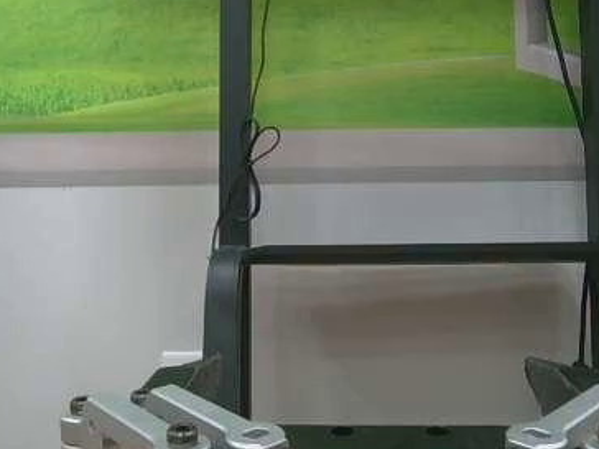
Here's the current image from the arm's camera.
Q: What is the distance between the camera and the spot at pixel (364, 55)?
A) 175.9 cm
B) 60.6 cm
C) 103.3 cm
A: C)
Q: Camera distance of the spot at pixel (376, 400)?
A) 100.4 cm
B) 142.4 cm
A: A)
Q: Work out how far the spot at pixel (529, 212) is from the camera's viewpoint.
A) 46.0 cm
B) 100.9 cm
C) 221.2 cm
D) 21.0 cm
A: B)
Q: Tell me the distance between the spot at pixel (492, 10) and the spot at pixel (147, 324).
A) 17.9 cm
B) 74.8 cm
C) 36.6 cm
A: B)
